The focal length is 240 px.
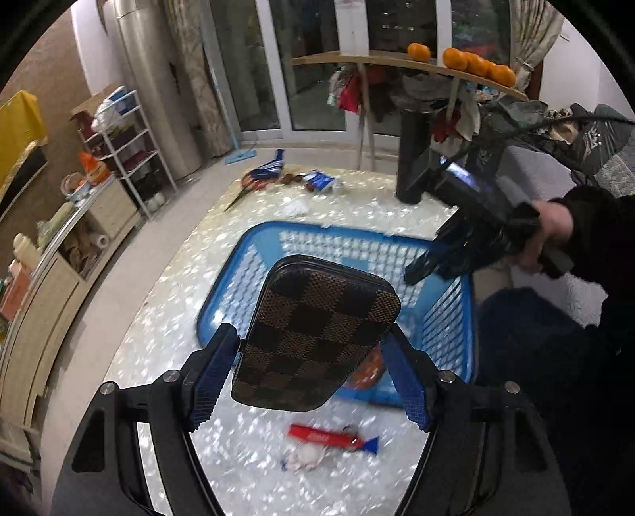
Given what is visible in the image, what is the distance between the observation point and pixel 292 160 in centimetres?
165.5

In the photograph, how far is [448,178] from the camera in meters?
0.160

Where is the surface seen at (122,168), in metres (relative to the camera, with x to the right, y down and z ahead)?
(-1.169, -0.581, 1.076)

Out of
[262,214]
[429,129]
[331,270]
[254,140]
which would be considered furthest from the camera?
[254,140]

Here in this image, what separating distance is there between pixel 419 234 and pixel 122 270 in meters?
1.529

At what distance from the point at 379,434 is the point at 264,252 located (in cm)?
29.0

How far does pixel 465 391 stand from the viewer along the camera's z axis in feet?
0.208

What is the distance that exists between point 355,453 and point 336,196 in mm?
513

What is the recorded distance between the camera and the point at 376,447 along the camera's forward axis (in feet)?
0.795

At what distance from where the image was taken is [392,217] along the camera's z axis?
49.7 centimetres

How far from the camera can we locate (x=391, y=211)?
509 millimetres

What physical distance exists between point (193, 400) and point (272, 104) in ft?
7.000

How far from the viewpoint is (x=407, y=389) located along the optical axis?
0.270ft

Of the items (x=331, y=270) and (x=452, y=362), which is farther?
(x=452, y=362)

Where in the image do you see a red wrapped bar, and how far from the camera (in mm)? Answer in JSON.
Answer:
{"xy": [326, 437], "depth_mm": 246}

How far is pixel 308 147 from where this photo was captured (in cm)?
177.8

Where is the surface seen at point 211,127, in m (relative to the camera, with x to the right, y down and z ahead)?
(-0.807, -1.092, 1.616)

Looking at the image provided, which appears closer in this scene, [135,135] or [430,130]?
[430,130]
